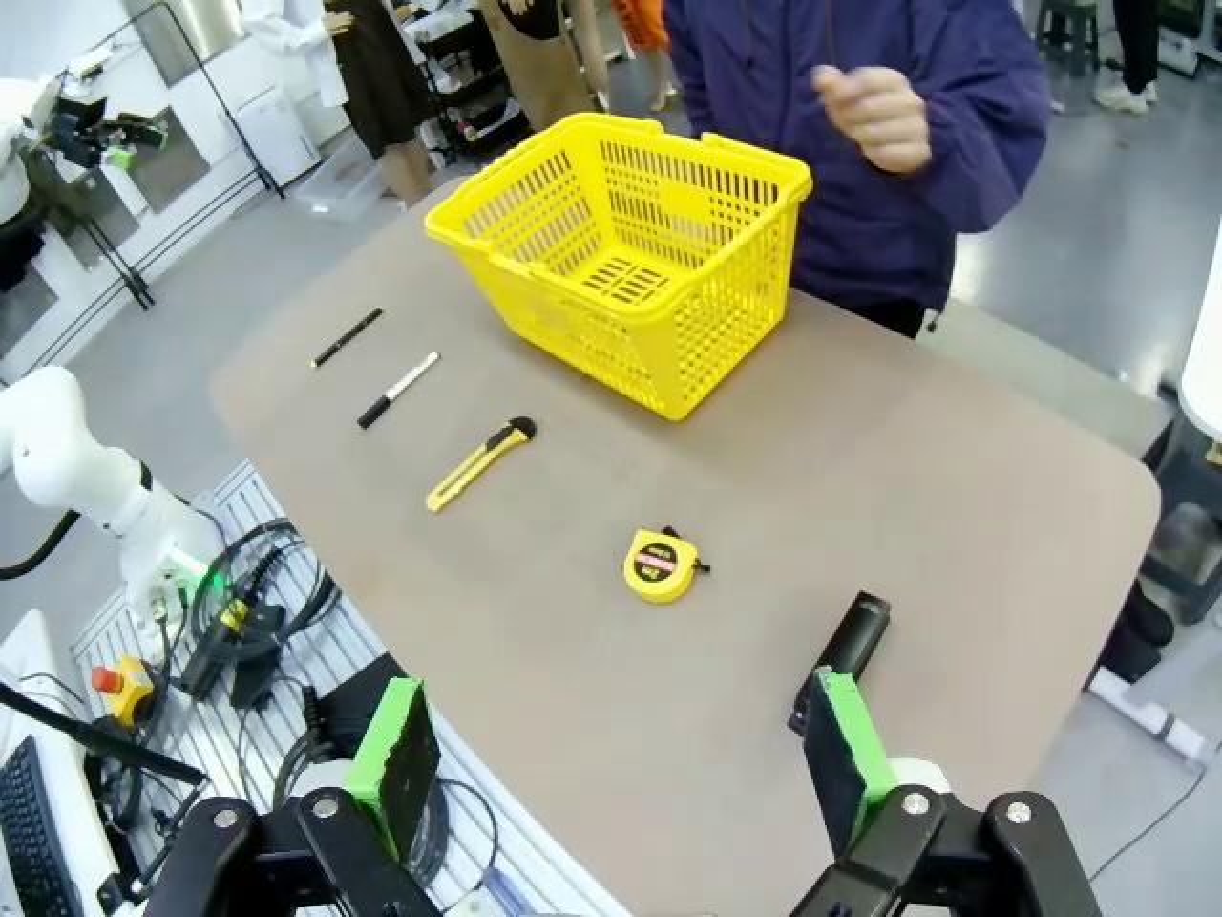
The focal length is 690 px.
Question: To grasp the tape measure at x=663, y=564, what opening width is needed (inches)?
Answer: Approx. 2.4 inches.

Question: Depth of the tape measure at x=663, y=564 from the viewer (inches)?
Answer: Approx. 23.3 inches.

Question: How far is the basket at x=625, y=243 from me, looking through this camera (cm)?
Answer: Approx. 87.6 centimeters.

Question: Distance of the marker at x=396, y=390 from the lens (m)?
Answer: Approx. 0.843 meters.

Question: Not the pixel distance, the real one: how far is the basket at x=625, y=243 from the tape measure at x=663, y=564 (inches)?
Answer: Approx. 18.7 inches.

